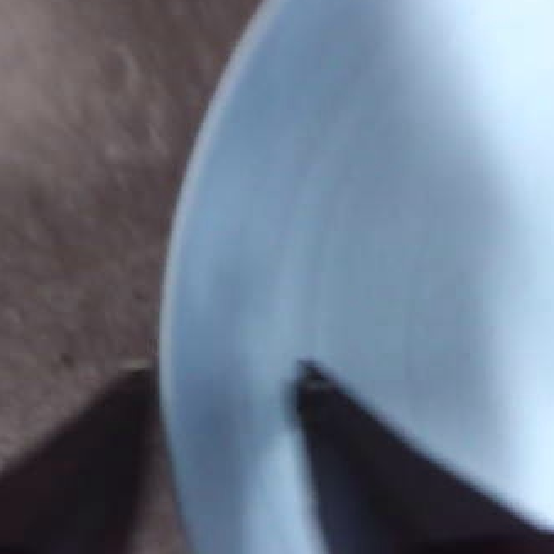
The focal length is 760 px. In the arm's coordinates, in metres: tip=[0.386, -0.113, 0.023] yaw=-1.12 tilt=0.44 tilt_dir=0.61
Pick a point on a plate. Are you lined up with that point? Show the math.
Plate: at (470, 188)
Where the gripper would land: (225, 387)
Offset right in the image: about 0.046 m
Offset up in the image: about 0.035 m
Image right, in the arm's axes = (cos(yaw), sin(yaw)) = (cos(-1.12), sin(-1.12)) = (0.436, -0.900)
Image up, in the arm's axes = (-sin(yaw), cos(yaw)) = (0.900, 0.436)
Move = offset right * image right + offset up * image up = 0.046 * (0.436, -0.900) + 0.035 * (0.900, 0.436) = (0.052, -0.026) m
New position = tip + move = (0.386, -0.113) + (0.052, -0.026) = (0.438, -0.139) m
Distance to move = sqrt(0.052^2 + (-0.026)^2) = 0.058 m
Lined up (within 0.02 m)? 0.058 >= 0.02, so no
